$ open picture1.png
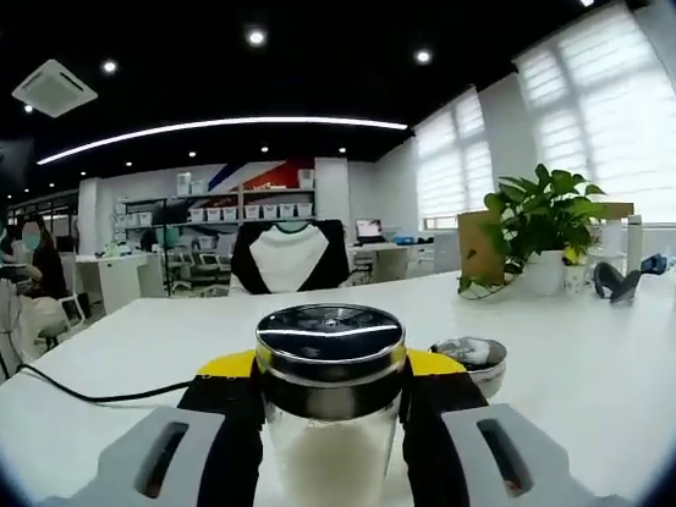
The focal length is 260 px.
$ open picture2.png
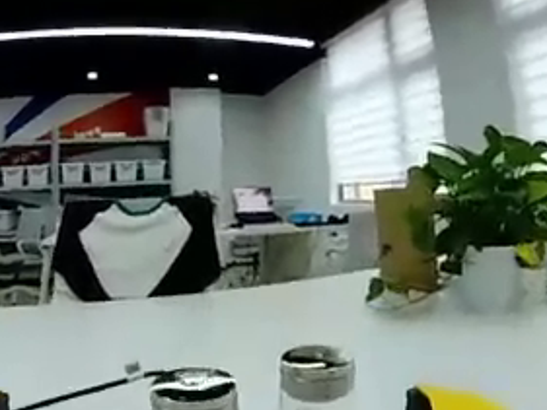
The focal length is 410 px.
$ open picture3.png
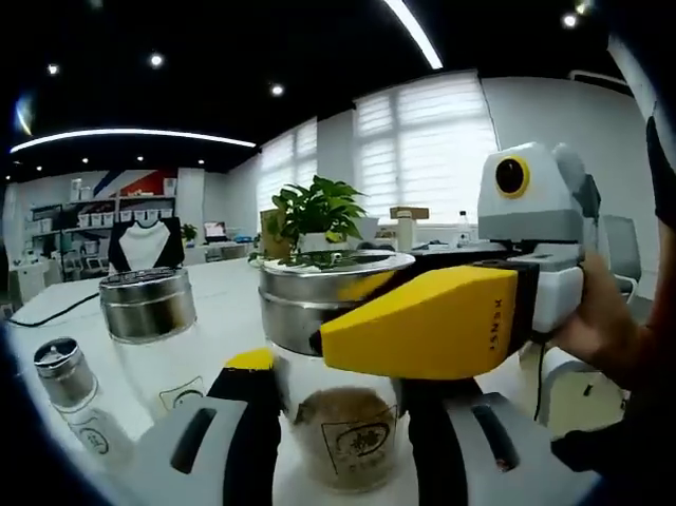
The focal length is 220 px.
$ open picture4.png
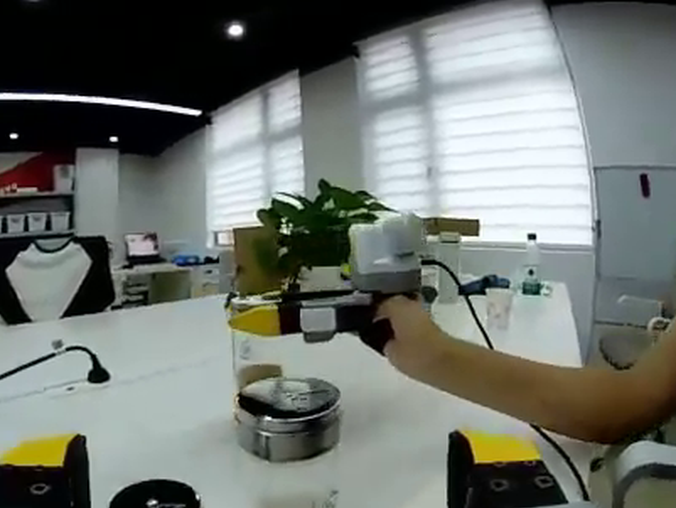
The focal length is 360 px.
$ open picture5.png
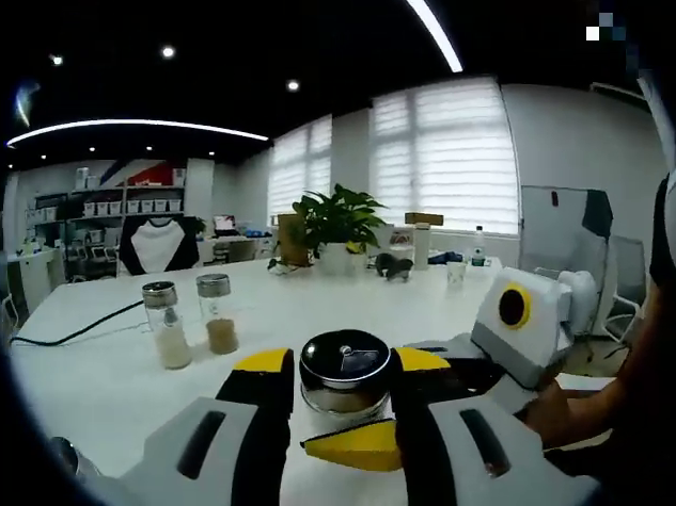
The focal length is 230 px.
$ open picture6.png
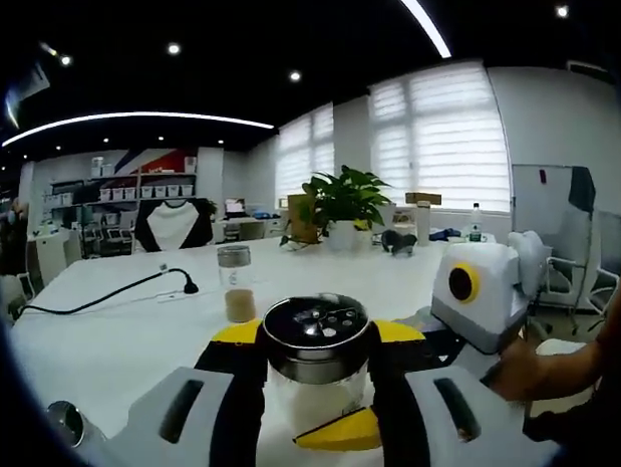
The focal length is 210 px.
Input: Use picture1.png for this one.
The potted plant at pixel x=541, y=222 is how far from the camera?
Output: Looking through the camera, the potted plant at pixel x=541, y=222 is about 0.52 meters away.
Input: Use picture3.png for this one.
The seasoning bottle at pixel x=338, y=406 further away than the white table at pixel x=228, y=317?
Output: No.
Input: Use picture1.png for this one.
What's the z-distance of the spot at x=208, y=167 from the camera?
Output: The distance between the lens and the spot at x=208, y=167 is 4.64 meters.
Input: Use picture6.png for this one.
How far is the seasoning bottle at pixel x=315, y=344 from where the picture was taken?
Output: The depth of the seasoning bottle at pixel x=315, y=344 is 0.08 meters.
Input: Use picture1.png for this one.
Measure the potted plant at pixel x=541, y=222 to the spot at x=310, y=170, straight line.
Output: Going straight from the potted plant at pixel x=541, y=222 to the spot at x=310, y=170 covers 4.83 meters.
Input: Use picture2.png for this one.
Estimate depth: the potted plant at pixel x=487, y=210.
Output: Seen from the camera, the potted plant at pixel x=487, y=210 lies at a depth of 0.73 meters.
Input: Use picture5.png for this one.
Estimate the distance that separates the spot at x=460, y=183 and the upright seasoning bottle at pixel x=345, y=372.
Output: Taking depth into account, the spot at x=460, y=183 and the upright seasoning bottle at pixel x=345, y=372 are 2.35 meters apart.
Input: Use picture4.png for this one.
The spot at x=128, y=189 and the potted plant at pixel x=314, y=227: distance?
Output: A string stretched from the spot at x=128, y=189 to the potted plant at pixel x=314, y=227 would measure 4.94 meters.
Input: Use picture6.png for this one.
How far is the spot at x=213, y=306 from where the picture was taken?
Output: The estimated depth of the spot at x=213, y=306 from the camera is 0.37 meters.
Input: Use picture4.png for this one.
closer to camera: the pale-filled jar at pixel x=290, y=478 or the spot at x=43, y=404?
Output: Checking the pale-filled jar at pixel x=290, y=478 against the spot at x=43, y=404, the one with less depth is the pale-filled jar at pixel x=290, y=478.
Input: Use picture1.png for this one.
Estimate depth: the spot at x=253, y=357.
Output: The scene depth at the spot at x=253, y=357 is 0.10 meters.
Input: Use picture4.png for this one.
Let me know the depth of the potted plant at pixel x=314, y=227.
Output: The distance from the camera to the potted plant at pixel x=314, y=227 is 0.95 meters.
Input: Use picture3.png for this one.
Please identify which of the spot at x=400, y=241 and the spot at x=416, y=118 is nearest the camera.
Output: For the spot at x=400, y=241 versus the spot at x=416, y=118, closer to the camera is the spot at x=400, y=241.
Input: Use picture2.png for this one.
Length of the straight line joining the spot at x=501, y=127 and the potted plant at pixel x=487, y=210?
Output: The Euclidean distance from the spot at x=501, y=127 to the potted plant at pixel x=487, y=210 measures 2.00 meters.
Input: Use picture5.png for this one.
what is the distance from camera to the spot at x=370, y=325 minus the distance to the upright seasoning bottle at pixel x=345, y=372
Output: Depth-wise, the spot at x=370, y=325 exceeds the upright seasoning bottle at pixel x=345, y=372 by 0.35 meters.
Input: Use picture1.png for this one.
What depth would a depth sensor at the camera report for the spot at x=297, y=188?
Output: Relative to the camera, the spot at x=297, y=188 sits at a depth of 4.85 meters.
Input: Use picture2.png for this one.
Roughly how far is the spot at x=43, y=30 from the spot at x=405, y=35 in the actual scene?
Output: A straight line from the spot at x=43, y=30 to the spot at x=405, y=35 would be 3.13 meters long.
